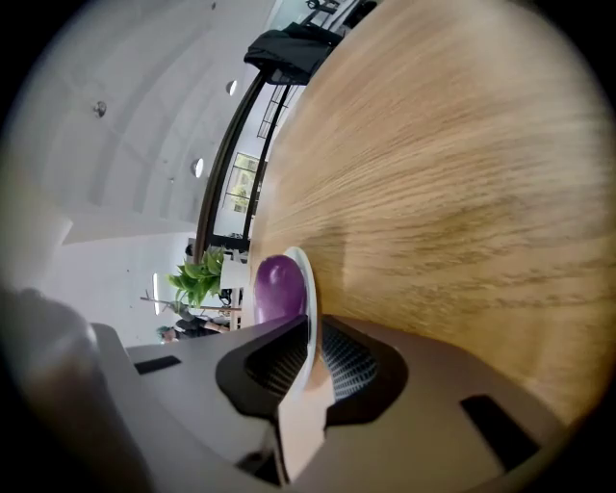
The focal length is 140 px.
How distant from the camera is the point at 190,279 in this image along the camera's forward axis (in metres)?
0.33

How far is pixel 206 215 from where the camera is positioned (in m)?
0.58

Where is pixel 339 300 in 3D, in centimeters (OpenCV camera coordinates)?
(2.0, 3.8, 9.5)

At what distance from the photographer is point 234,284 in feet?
1.37

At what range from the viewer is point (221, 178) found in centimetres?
60.4

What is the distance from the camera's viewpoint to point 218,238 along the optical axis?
2.128ft

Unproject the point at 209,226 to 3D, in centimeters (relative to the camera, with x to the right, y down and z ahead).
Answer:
(-47.1, -8.6, 60.0)

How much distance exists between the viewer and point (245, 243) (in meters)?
0.73

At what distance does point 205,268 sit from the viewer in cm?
36.9

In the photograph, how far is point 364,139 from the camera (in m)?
0.09

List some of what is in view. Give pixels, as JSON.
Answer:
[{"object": "eggplant", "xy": [279, 287]}]
